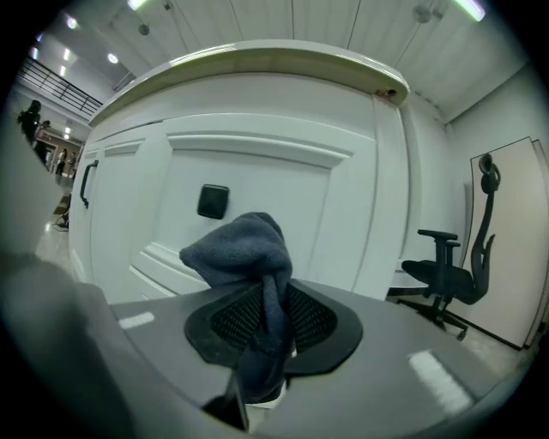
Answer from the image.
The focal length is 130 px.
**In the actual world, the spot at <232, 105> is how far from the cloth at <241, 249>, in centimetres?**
15.9 cm

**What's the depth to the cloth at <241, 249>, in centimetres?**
9.3 cm

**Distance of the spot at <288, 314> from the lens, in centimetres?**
9.6 cm

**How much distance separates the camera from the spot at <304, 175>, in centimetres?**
11.5 cm

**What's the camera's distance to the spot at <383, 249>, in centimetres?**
10.5 cm

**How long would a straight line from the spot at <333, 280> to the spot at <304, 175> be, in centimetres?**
10.3 cm

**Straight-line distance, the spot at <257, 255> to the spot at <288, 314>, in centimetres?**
6.1 cm

